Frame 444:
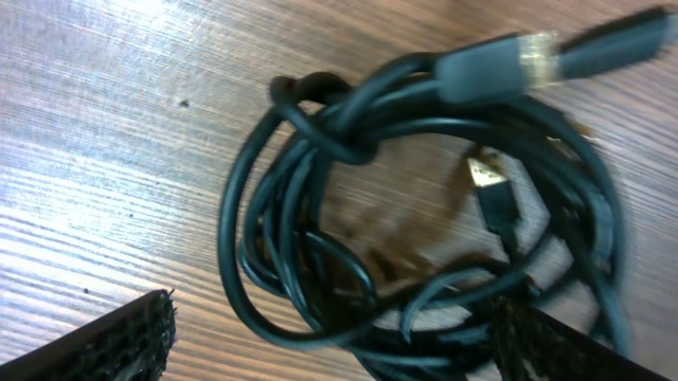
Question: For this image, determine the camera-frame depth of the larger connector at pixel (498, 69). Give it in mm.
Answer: Roughly 90 mm.

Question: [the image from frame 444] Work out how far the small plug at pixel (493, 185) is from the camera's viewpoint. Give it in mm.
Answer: Roughly 139 mm from the viewpoint.

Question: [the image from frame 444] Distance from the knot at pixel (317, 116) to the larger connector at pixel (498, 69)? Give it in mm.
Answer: Roughly 52 mm in a straight line.

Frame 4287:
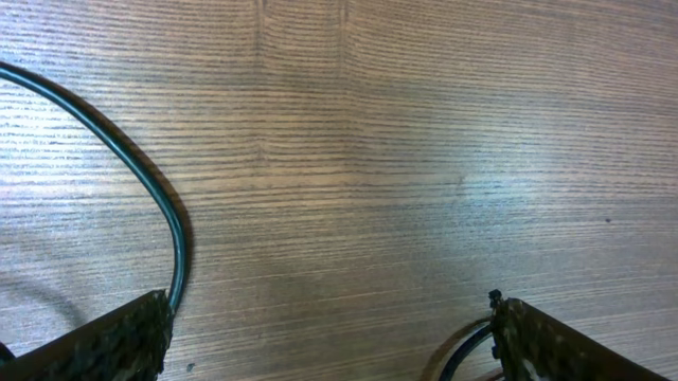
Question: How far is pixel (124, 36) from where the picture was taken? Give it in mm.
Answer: I'd estimate 131 mm.

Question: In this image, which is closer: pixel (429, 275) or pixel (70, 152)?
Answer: Pixel (70, 152), by the look of it.

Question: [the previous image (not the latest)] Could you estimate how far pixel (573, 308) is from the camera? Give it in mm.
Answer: 184 mm.

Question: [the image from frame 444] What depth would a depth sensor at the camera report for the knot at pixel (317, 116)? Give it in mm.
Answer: Close to 107 mm.

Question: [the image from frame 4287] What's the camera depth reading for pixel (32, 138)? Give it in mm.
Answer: Around 126 mm.

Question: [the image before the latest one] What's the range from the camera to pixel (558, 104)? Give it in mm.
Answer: 146 mm.

